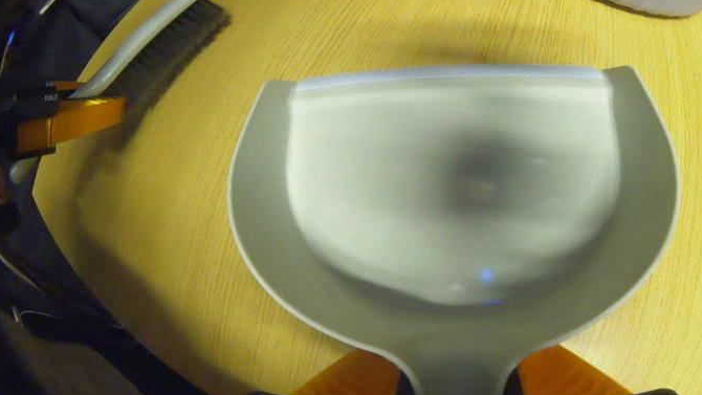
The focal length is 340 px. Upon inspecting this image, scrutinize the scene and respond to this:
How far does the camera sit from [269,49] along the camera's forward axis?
243mm

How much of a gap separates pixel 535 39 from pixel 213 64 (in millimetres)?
265

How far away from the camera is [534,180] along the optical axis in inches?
5.82

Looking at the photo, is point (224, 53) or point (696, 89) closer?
point (696, 89)

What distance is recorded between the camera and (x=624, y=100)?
4.90 inches

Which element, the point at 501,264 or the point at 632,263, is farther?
the point at 501,264

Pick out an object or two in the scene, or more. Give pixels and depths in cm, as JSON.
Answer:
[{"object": "dustpan", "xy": [452, 184], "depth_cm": 16.3}]

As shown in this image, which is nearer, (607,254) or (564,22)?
(607,254)

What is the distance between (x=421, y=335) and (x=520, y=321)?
0.136 feet

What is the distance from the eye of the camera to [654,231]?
0.096 m

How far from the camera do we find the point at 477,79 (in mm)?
156

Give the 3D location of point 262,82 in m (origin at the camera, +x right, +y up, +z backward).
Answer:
(-0.072, 0.093, -0.234)

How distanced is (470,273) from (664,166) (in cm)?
11.1

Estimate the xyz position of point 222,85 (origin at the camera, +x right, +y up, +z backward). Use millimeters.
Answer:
(-113, 99, -252)

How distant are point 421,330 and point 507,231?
0.226 ft

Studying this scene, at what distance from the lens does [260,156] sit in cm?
17.9

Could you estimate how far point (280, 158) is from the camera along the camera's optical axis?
19.0 cm

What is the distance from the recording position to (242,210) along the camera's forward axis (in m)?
0.159
